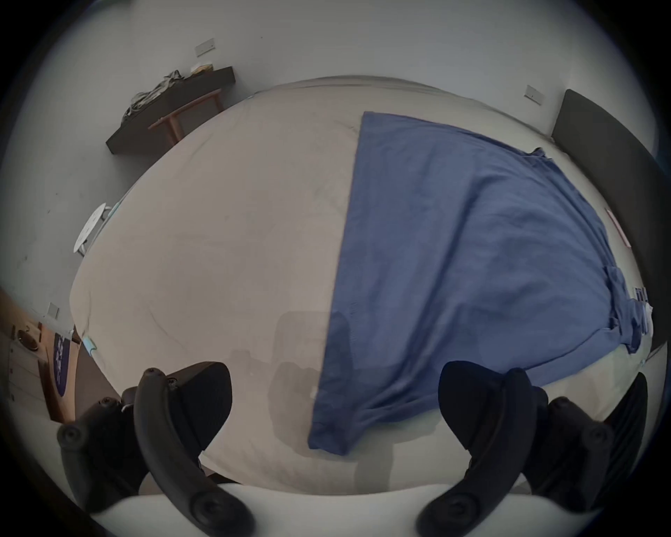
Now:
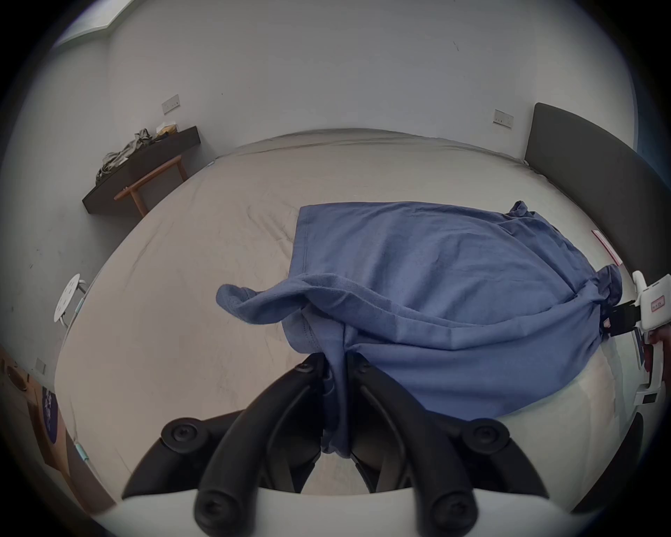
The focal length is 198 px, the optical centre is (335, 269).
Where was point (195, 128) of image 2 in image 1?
[231, 68]
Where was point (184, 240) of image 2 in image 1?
[252, 131]
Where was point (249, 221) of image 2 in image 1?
[320, 118]
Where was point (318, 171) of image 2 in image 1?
[371, 99]
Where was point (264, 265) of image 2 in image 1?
[346, 137]
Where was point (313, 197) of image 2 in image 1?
[373, 111]
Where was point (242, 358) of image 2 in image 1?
[342, 178]
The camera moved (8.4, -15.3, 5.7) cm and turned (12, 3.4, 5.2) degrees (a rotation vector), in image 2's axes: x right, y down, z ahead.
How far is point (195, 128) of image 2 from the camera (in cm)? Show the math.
In image 1: (231, 68)
Lens distortion: too large to triangulate
Depth ≈ 87.9 cm
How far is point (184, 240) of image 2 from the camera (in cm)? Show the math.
In image 1: (252, 131)
Lens distortion: too large to triangulate
Depth ≈ 33.5 cm
